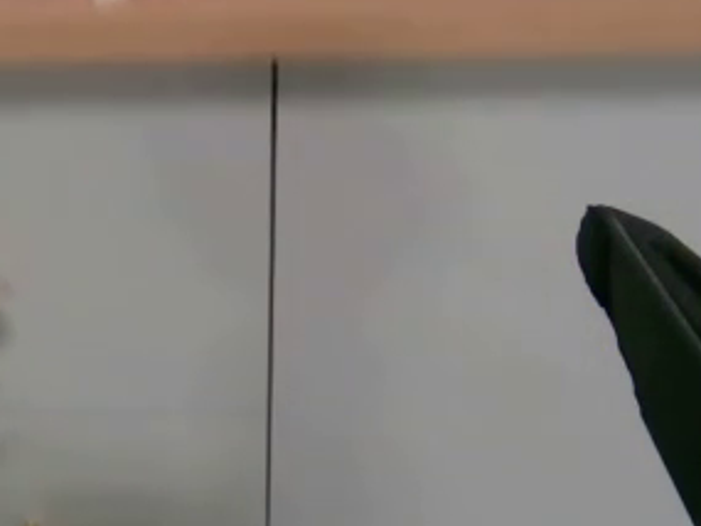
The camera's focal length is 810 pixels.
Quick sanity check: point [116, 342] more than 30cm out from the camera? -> Yes.
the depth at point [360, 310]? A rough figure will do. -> 44cm.
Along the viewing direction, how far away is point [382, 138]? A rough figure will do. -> 36cm.
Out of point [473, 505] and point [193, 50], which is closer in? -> Point [193, 50].
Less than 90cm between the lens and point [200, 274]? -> Yes.
